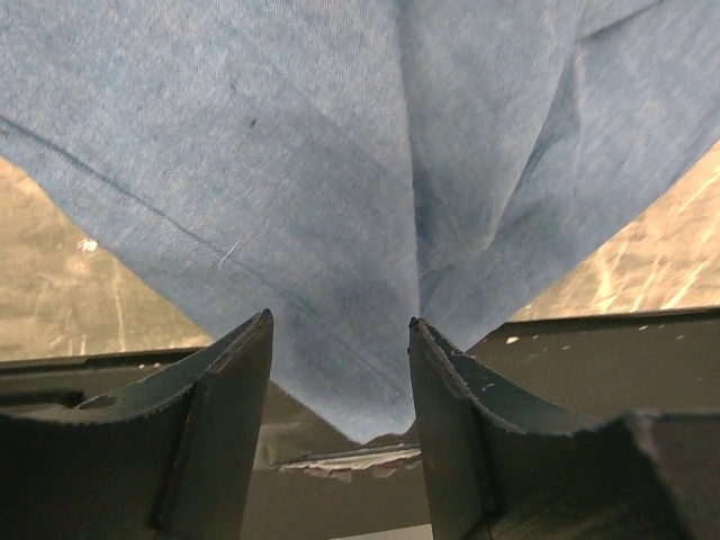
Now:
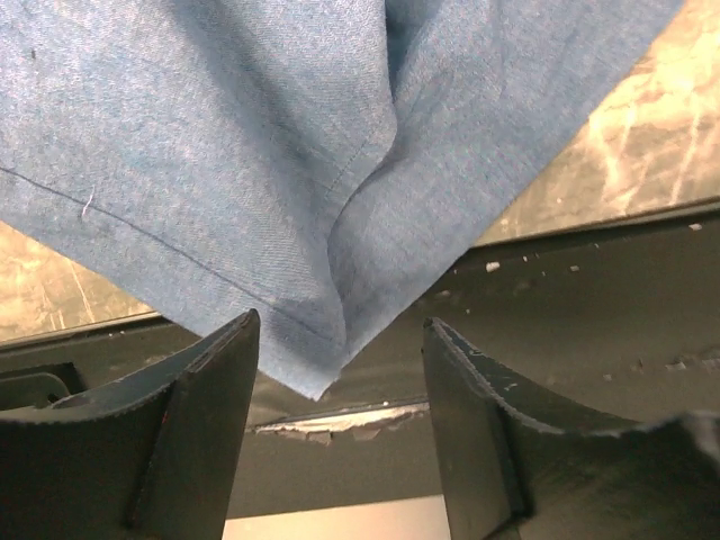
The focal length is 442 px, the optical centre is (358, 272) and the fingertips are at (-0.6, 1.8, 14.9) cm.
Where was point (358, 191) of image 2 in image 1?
[432, 271]
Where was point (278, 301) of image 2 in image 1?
[374, 359]
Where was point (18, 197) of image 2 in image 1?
[157, 238]
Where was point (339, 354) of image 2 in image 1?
[402, 407]
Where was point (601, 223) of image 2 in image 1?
[589, 316]
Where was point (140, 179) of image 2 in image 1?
[290, 241]
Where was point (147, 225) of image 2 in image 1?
[277, 282]
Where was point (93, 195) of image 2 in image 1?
[235, 247]
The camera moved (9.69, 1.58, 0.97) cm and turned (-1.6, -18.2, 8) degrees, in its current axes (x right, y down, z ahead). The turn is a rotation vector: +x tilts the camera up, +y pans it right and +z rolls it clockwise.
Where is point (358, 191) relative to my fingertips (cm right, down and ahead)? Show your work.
Match in image 1: (432, 271)
Lens distortion: small
Corrected for the turn = (432, 271) rotated by (1.6, 18.2, -8) degrees = (588, 236)
Shift in x = 588 - 358 = 230 px
Pixels from centre = 588 - 358 = 230 px
Depth = (focal length · move right - pixels from centre · move ahead) / shift = (442 · 9.69 - 230 · 0.97) / 230 = (4282.98 - 223.1) / 230 = 4059.88 / 230 = 17.7 cm
Right of the camera = (x - centre x) · depth / focal length = (358 - 358) · 17.7 / 442 = 0.0 cm
Down from the camera = (y - centre y) · depth / focal length = (191 - 272) · 17.7 / 442 = -3.2 cm
Offset = (right, down, depth) - fingertips = (0.0, -3.2, 17.7) - (-0.6, 1.8, 14.9) = (0.6, -5.0, 2.8) cm
If I closed now, would that point be between the fingertips? no
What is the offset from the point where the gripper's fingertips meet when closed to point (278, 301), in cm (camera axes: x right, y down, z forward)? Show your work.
Match in image 1: (374, 359)
Lens distortion: small
Corrected for the turn = (374, 359) rotated by (1.6, 18.2, -8) degrees = (533, 338)
Shift in x = 533 - 278 = 255 px
Pixels from centre = 533 - 358 = 175 px
Depth = (focal length · move right - pixels from centre · move ahead) / shift = (442 · 9.69 - 175 · 0.97) / 255 = (4282.98 - 169.75) / 255 = 4113.23 / 255 = 16.1 cm
Right of the camera = (x - centre x) · depth / focal length = (278 - 358) · 16.1 / 442 = -2.9 cm
Down from the camera = (y - centre y) · depth / focal length = (301 - 272) · 16.1 / 442 = 1.1 cm
Offset = (right, down, depth) - fingertips = (-2.9, 1.1, 16.1) - (-0.6, 1.8, 14.9) = (-2.3, -0.7, 1.2) cm
If I closed now, would that point be between the fingertips? maybe
